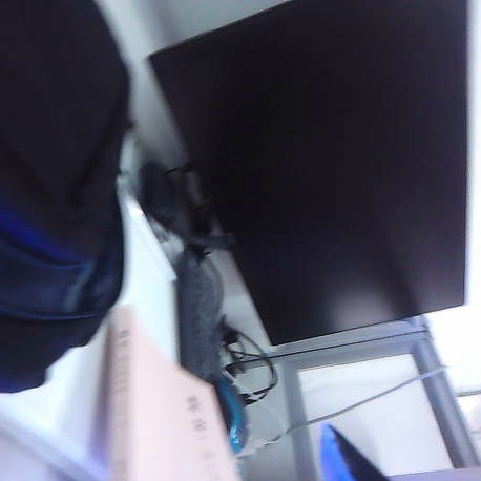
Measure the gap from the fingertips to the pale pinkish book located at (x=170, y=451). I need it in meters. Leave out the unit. 0.296
